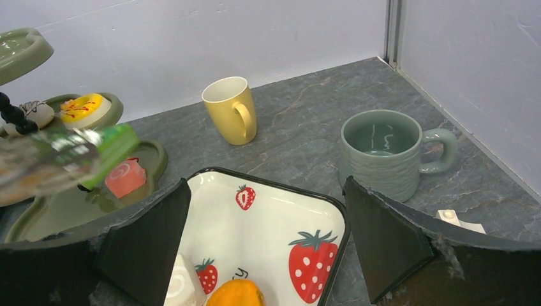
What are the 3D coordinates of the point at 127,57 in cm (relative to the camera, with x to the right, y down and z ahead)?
(-31.5, -21.6, 60.8)

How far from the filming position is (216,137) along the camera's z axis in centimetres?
54.0

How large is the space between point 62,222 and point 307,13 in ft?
1.989

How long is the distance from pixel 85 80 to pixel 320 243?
63.8 cm

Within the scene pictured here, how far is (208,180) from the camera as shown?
0.443 metres

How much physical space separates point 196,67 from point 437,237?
2.116ft

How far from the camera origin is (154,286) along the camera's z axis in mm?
104

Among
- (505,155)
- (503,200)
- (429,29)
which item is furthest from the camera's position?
(429,29)

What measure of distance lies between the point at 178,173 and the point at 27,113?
0.226 metres

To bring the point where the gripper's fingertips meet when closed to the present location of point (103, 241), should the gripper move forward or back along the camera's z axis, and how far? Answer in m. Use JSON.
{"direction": "back", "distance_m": 0.076}

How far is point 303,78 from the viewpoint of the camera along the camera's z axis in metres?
0.632

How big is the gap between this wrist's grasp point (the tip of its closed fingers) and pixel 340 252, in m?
0.195

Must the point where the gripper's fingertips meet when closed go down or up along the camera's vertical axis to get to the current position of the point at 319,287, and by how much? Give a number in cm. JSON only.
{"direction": "down", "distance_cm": 12.3}

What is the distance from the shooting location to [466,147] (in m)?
0.384

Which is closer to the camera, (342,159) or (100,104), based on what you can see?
(342,159)

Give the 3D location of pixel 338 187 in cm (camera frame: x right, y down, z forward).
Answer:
(9.7, 4.7, 38.5)

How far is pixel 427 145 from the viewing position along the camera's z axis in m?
0.381

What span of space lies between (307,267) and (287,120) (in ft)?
0.954

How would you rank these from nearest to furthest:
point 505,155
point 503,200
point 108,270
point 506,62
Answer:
point 108,270, point 503,200, point 506,62, point 505,155

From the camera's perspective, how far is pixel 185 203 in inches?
5.62

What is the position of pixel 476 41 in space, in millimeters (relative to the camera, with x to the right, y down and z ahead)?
(307, -166, 404)

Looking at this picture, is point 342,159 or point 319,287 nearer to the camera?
point 319,287

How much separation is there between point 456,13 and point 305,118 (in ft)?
0.949

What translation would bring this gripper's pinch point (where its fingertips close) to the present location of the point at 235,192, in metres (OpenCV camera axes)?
(-0.050, 0.041, 0.268)

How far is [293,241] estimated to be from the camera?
0.336m

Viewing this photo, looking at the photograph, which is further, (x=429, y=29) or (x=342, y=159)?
(x=429, y=29)

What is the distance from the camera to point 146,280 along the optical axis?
0.098 meters
